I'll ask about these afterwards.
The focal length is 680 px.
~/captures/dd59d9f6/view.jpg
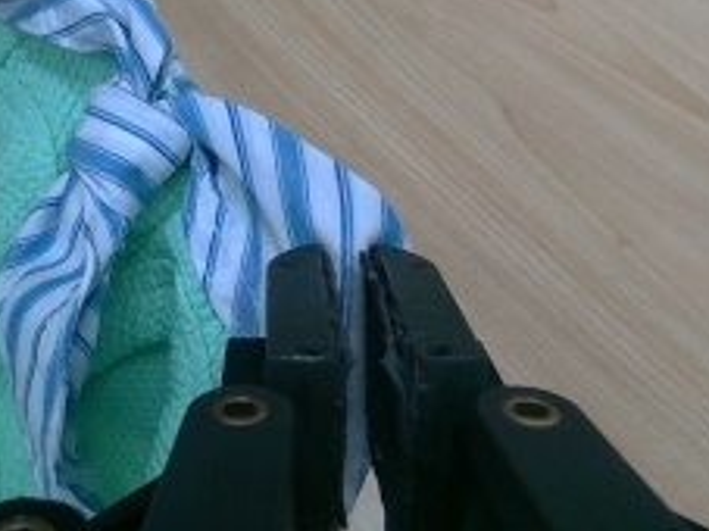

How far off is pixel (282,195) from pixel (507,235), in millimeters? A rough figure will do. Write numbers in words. one hundred twenty-six millimetres
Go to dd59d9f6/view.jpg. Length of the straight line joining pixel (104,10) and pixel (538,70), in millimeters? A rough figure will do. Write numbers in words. one hundred sixty-two millimetres
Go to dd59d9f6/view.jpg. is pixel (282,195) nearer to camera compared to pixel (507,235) yes
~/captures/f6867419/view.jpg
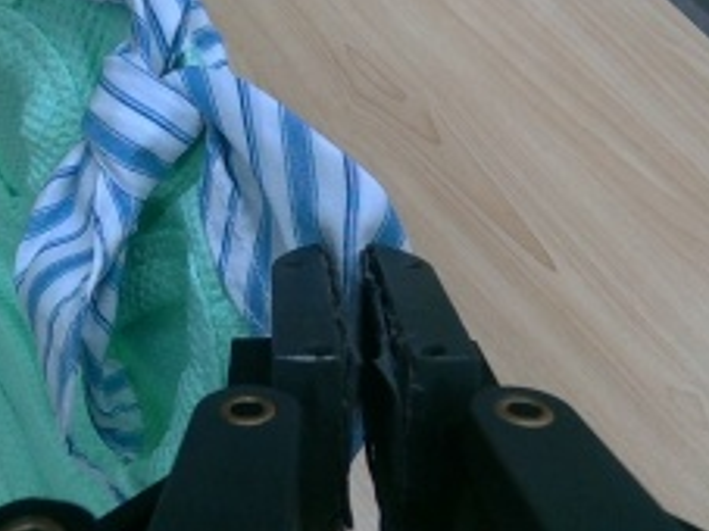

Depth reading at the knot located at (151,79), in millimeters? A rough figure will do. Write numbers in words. ninety-five millimetres
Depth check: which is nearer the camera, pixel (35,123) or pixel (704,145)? pixel (35,123)
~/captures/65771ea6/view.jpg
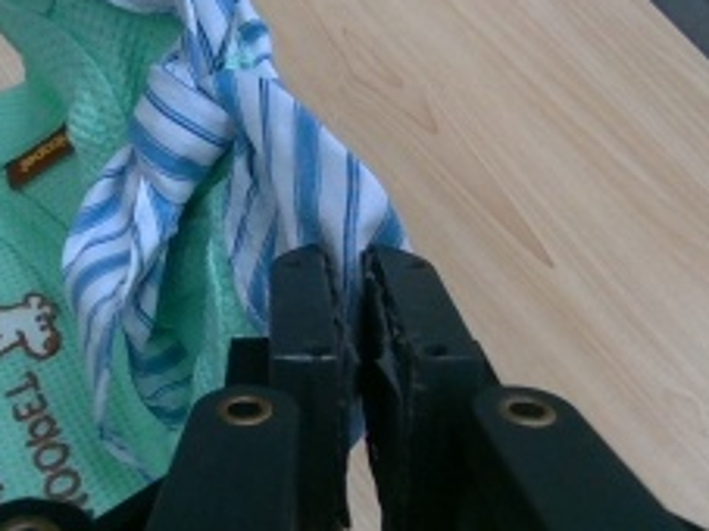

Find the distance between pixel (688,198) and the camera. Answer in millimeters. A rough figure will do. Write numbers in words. three hundred twenty-two millimetres
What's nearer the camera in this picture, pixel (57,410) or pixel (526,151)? pixel (57,410)
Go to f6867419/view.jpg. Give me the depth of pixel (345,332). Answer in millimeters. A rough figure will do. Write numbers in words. eighty-nine millimetres
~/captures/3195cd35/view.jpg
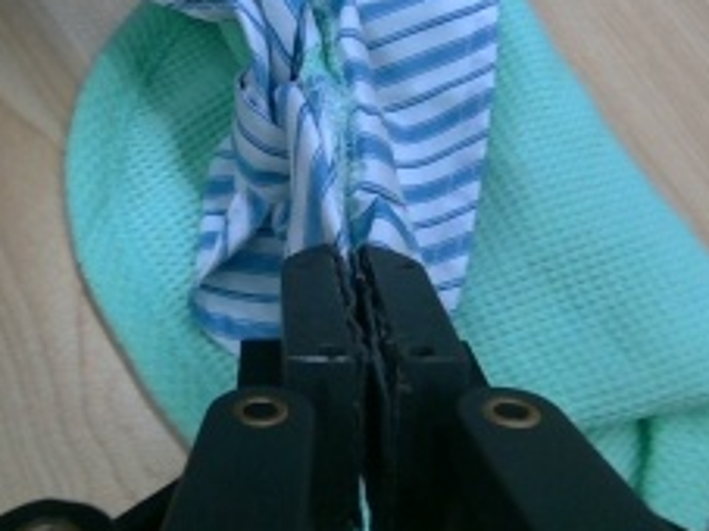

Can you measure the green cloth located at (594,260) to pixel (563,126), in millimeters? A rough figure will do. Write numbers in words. thirty-four millimetres
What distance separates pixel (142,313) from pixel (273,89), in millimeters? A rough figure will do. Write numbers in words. fifty-five millimetres
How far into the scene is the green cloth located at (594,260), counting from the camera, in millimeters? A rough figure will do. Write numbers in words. one hundred fifty-two millimetres
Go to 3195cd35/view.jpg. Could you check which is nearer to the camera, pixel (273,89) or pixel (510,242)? pixel (273,89)
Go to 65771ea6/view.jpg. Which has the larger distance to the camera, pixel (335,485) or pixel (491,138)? pixel (491,138)
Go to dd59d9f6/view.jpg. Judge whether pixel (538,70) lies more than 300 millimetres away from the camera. no
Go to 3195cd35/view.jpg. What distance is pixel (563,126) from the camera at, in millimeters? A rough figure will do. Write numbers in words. one hundred sixty-four millimetres
